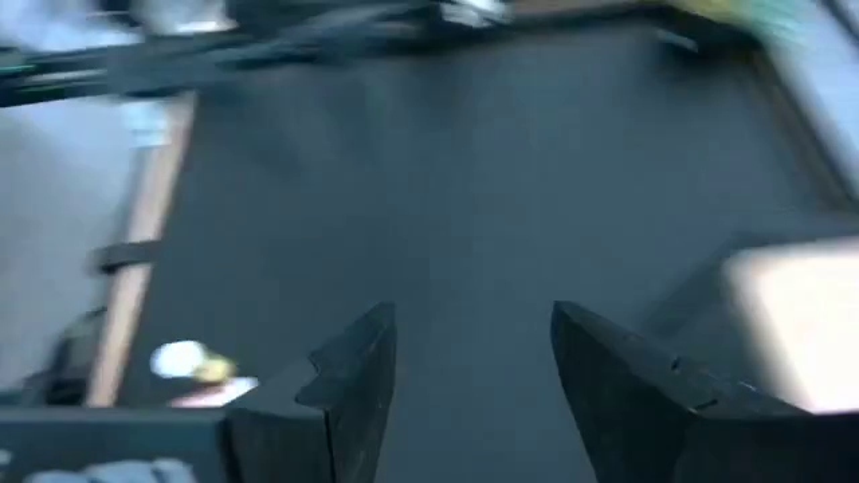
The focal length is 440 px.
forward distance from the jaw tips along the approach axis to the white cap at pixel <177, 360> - 202 mm.
